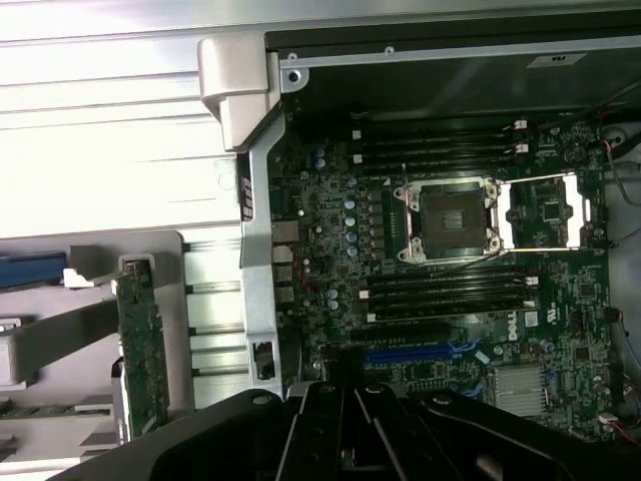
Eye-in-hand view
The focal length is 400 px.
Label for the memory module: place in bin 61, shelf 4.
**Question:** Which object has the greater depth, the surface at (x=61, y=323) or the surface at (x=198, y=162)?
**Answer:** The surface at (x=198, y=162) lies farther out.

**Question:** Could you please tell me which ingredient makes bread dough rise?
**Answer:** Yeast

**Question:** What's the distance from my viewpoint to the motherboard at pixel (x=560, y=332)?
**Answer:** Maybe 356mm.

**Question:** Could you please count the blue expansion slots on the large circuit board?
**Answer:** There is one blue expansion slot on the large circuit board.

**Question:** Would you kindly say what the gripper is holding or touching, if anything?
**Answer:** The gripper does not appear to be holding anything that can be clearly seen.

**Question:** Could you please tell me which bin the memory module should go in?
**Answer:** Bin 61

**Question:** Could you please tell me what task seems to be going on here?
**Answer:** It looks like a desktop computer is being assembled or taken apart.

